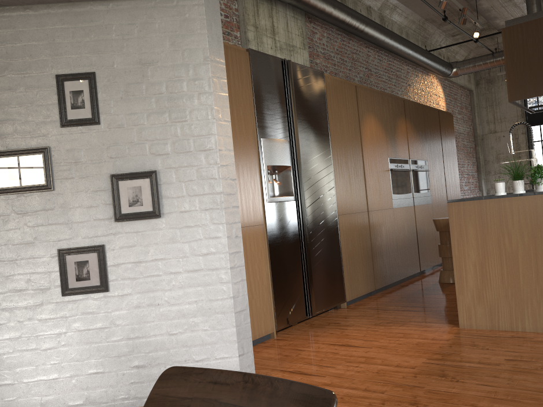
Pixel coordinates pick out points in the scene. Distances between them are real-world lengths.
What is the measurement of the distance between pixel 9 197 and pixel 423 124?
7.51 m

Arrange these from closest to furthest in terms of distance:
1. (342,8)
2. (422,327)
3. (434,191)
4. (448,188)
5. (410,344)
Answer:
(410,344)
(422,327)
(342,8)
(434,191)
(448,188)

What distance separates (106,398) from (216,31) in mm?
2805

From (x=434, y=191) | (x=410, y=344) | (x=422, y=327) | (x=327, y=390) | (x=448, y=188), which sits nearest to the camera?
(x=327, y=390)

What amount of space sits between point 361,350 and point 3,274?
2979 mm

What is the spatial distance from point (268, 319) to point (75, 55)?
10.0 ft

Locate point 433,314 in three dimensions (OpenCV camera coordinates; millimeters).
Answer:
(1813, 1238, 5731)

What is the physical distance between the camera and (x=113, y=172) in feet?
12.2

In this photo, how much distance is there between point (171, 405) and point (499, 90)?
15870mm

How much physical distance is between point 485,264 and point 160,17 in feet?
11.8

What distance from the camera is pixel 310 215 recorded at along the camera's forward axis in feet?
19.8

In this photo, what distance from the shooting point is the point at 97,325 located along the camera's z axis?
3666 mm

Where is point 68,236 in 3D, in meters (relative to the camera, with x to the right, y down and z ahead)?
(-1.45, 0.24, 3.66)

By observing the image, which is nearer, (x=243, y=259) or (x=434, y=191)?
(x=243, y=259)

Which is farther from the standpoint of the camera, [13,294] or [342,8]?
[342,8]

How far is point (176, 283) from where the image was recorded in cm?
372

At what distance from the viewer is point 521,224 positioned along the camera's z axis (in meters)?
4.66

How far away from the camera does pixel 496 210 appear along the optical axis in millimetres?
4779

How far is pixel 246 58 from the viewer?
533 cm

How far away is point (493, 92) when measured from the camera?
50.6 ft

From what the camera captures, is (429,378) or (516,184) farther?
(516,184)

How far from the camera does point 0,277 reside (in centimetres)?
362

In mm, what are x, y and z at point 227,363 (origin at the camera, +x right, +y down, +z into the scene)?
(-322, 1175, 3736)
